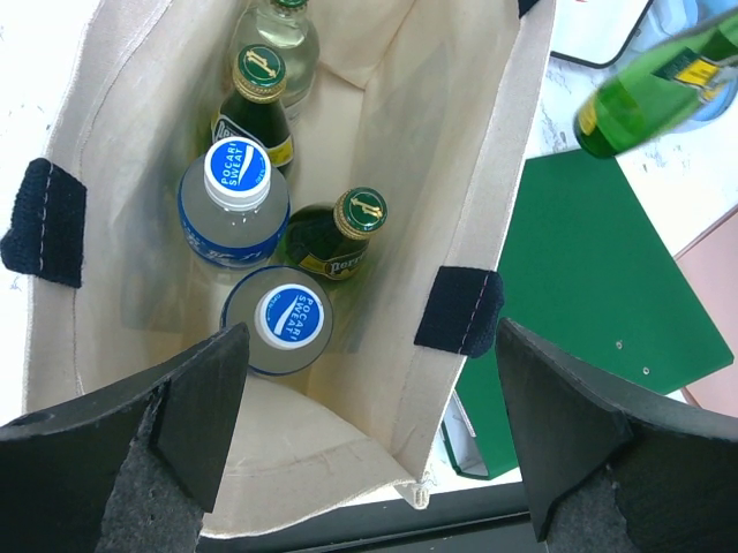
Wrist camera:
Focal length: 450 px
<question>To make the green Perrier bottle at 667,83's bounding box enclose the Chang bottle at 251,114 as well, do you extend it on the left or right side?</question>
<answer>Left.</answer>
<question>Would a gripper moving from the Chang bottle at 251,114 to the green Perrier bottle at 667,83 need to go rightward in the frame?</question>
<answer>Yes.</answer>
<question>Of the two upright gridlines in a rule-of-thirds overlay, which one, left or right, is closer to the blue label at 236,161?</question>
<answer>Left.</answer>
